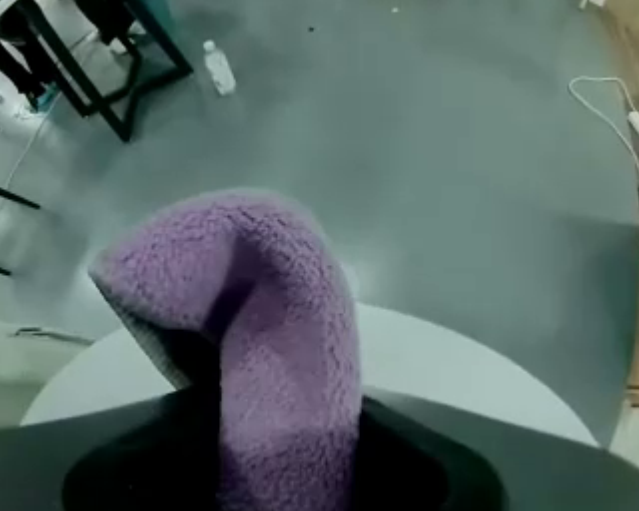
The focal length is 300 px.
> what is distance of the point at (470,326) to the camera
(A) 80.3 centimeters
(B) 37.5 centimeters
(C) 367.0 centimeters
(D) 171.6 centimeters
(A) 80.3 centimeters
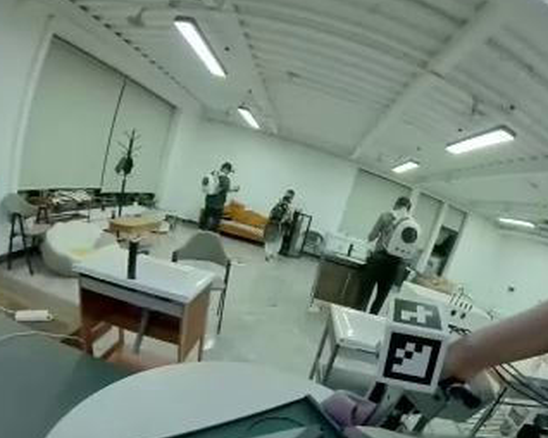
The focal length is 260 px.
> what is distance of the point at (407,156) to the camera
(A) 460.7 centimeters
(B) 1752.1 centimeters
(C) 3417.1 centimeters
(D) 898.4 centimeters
(A) 460.7 centimeters
